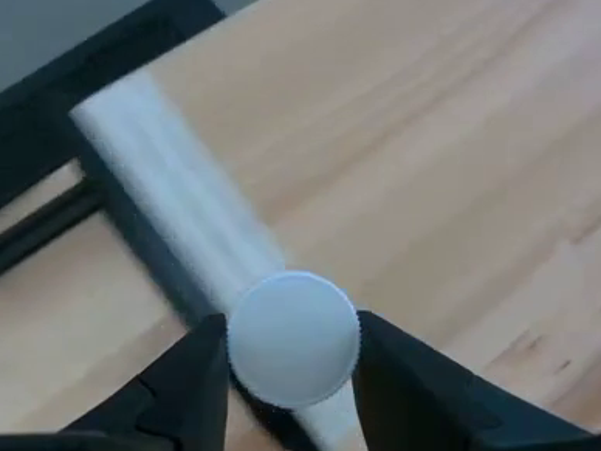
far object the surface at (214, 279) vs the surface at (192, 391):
the surface at (214, 279)
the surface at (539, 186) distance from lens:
27.4 centimetres
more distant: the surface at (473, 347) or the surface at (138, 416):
the surface at (473, 347)
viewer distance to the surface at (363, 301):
24.0 centimetres
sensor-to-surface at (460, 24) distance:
29.2 centimetres
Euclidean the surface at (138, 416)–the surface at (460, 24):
28.8 centimetres
